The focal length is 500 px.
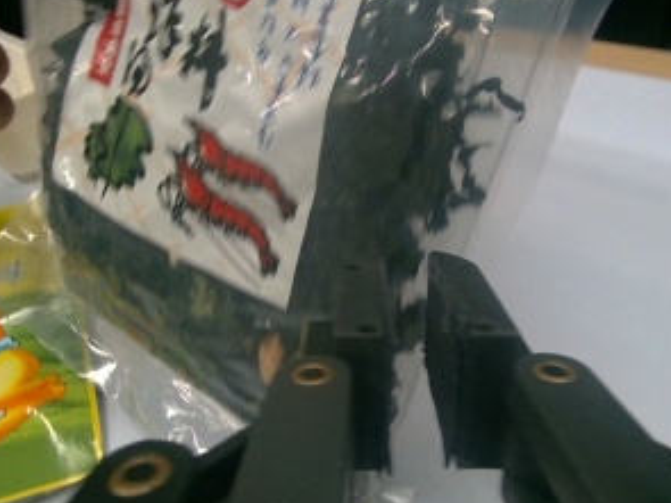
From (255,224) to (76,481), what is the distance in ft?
0.348

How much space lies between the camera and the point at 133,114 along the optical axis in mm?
168

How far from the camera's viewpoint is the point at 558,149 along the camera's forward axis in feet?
0.880

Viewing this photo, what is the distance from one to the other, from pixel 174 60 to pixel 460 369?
12.9 cm

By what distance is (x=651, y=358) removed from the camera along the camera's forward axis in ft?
0.547

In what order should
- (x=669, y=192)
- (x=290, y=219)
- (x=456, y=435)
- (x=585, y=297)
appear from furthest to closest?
(x=669, y=192), (x=585, y=297), (x=290, y=219), (x=456, y=435)

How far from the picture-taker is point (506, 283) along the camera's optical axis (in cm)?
20.3

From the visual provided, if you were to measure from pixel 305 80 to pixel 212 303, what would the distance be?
3.13 inches

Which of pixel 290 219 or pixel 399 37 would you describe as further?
pixel 290 219

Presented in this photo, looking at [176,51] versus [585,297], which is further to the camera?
[585,297]

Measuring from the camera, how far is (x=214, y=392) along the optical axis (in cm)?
17.5

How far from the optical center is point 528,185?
24.0cm

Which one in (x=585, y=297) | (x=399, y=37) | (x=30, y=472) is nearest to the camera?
(x=399, y=37)

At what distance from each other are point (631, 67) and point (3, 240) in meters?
0.430

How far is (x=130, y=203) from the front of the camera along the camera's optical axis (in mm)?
174

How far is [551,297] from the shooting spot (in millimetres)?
194

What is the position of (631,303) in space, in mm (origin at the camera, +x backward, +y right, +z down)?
(-185, 115, 20)

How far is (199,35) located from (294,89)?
0.042m

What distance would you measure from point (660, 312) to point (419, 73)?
0.141 meters

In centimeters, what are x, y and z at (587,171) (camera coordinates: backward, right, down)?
(-24.9, 13.1, -4.1)

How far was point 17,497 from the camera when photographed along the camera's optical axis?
16.0 cm

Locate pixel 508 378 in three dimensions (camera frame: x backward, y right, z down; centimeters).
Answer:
(-7.5, 2.7, 2.0)

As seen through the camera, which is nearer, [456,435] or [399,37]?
[456,435]
